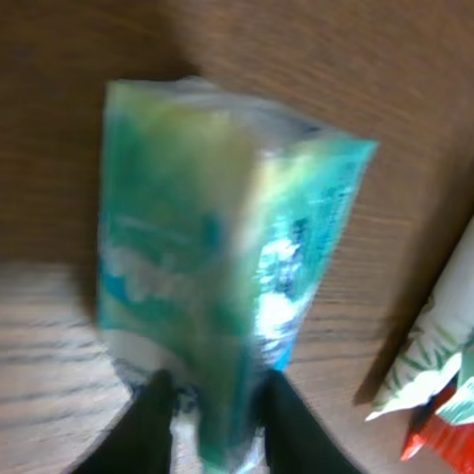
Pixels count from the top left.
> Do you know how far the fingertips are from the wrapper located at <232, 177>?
The fingertips are 5.2 centimeters from the wrapper located at <232, 177>.
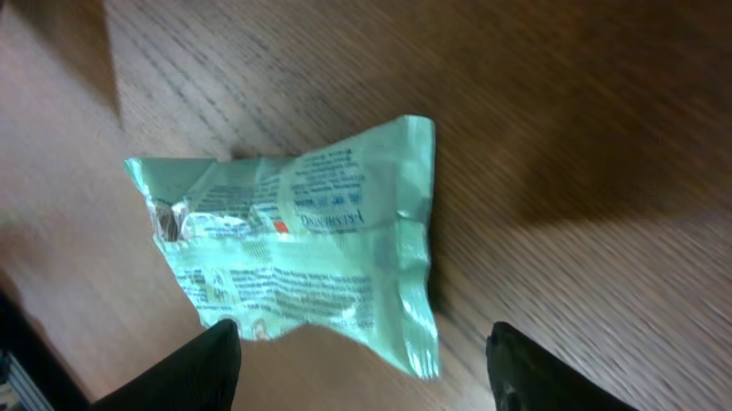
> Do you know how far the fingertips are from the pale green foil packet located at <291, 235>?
The fingertips are 4.4 centimeters from the pale green foil packet located at <291, 235>.
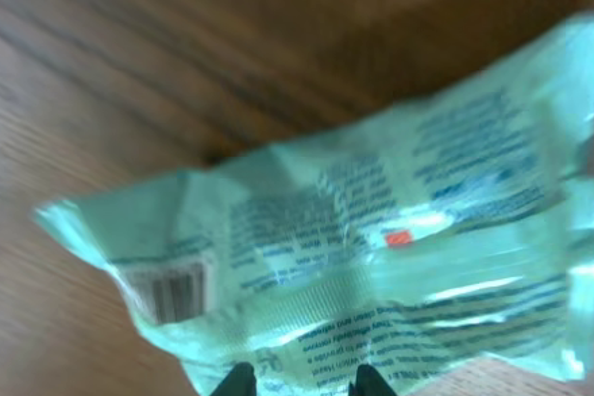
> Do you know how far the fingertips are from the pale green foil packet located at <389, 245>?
The fingertips are 4.0 centimeters from the pale green foil packet located at <389, 245>.
